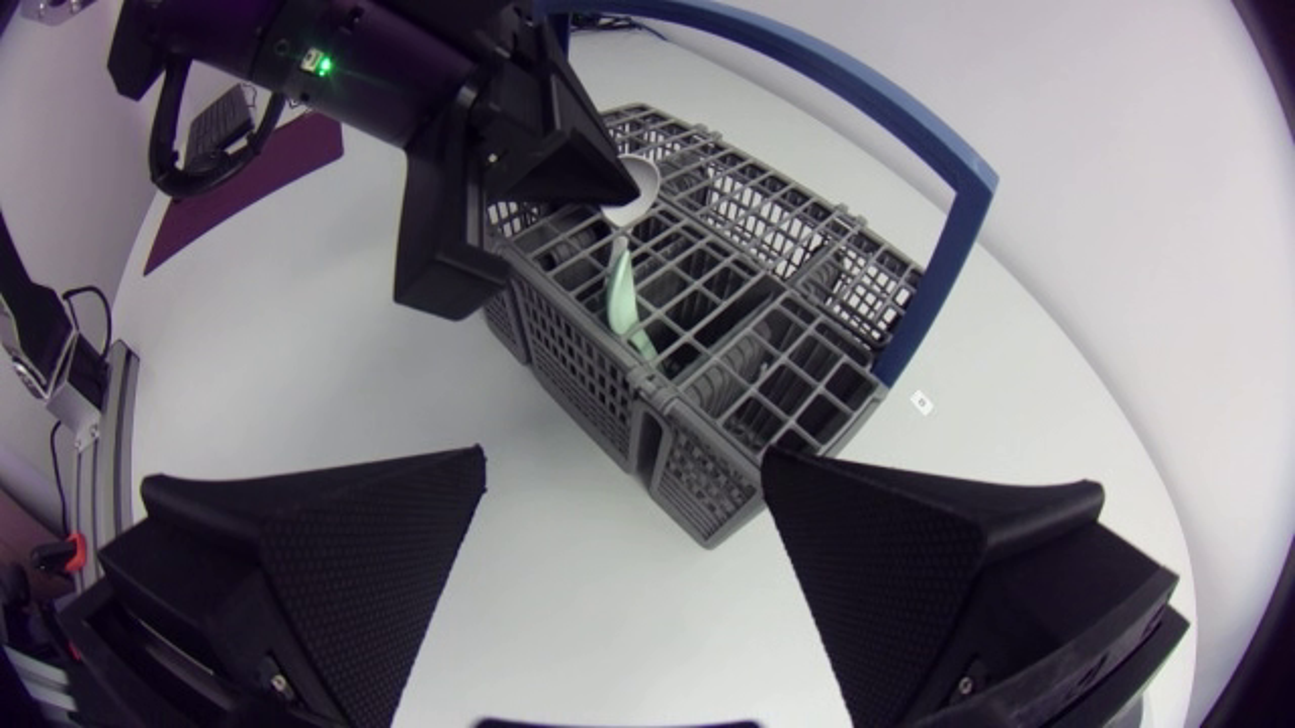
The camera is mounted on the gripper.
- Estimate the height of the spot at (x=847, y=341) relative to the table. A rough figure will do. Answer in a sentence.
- Its height is 5 inches.
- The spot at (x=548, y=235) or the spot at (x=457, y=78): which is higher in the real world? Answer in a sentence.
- It's the spot at (x=457, y=78).
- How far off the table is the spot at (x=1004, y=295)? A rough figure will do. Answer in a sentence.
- It's 0 inches up.
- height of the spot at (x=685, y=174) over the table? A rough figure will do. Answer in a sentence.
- Its height is 5 inches.
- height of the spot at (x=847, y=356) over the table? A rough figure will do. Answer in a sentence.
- It's 5 inches up.
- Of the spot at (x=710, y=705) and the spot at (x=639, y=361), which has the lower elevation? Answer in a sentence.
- It's the spot at (x=710, y=705).
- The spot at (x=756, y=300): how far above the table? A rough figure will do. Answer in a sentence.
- It's 5 inches up.
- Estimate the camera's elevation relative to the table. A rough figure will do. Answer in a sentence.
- It's 10 inches up.
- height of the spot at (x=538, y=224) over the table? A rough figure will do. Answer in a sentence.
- It's 5 inches up.
